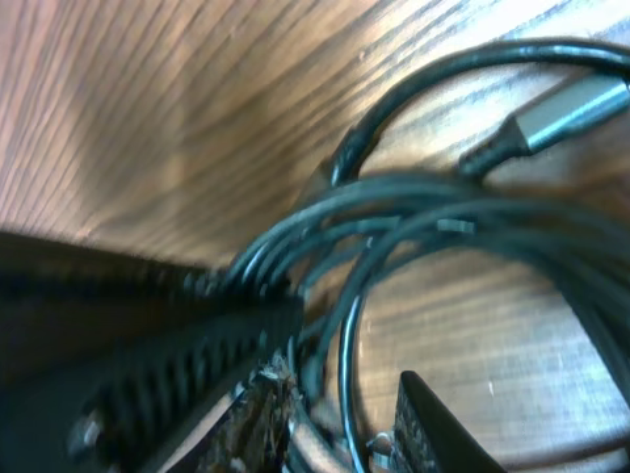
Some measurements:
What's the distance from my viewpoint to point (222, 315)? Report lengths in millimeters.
106 millimeters.
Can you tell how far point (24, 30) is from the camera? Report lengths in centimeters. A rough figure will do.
Point (24, 30) sits about 20 centimeters away.
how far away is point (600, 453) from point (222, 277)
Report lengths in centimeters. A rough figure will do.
Looks like 11 centimeters.
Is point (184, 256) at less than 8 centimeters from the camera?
No.
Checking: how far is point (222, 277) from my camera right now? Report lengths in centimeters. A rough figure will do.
Point (222, 277) sits about 12 centimeters away.
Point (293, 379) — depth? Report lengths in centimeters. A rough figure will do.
About 16 centimeters.
